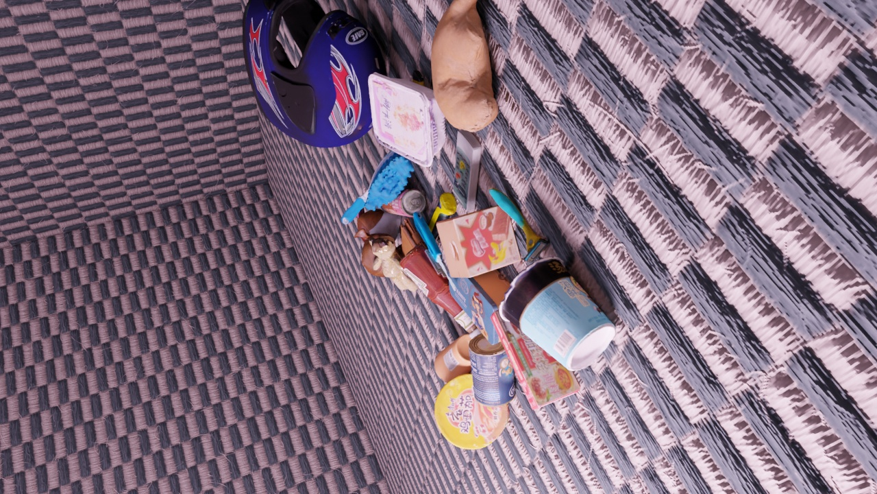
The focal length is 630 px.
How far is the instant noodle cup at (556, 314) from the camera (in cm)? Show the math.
Endpoints: (518, 274), (599, 356)
Real size ~ 14.7 cm
Size in the image = sqrt((599 - 518)**2 + (356 - 274)**2) = 115 px
Distance = focal length * real size / size in the image = 630 * 14.7 / 115 = 80.5 cm
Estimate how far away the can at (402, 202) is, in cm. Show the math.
Endpoints: (388, 212), (419, 191)
Real size ~ 8.2 cm
Size in the image = sqrt((419 - 388)**2 + (212 - 191)**2) = 37 px
Distance = focal length * real size / size in the image = 630 * 8.2 / 37 = 139.6 cm
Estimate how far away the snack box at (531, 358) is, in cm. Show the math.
Endpoints: (495, 311), (542, 406)
Real size ~ 15.7 cm
Size in the image = sqrt((542 - 495)**2 + (406 - 311)**2) = 106 px
Distance = focal length * real size / size in the image = 630 * 15.7 / 106 = 93.3 cm
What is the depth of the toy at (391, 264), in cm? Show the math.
Endpoints: (375, 239), (402, 290)
Real size ~ 12.6 cm
Size in the image = sqrt((402 - 375)**2 + (290 - 239)**2) = 58 px
Distance = focal length * real size / size in the image = 630 * 12.6 / 58 = 136.9 cm
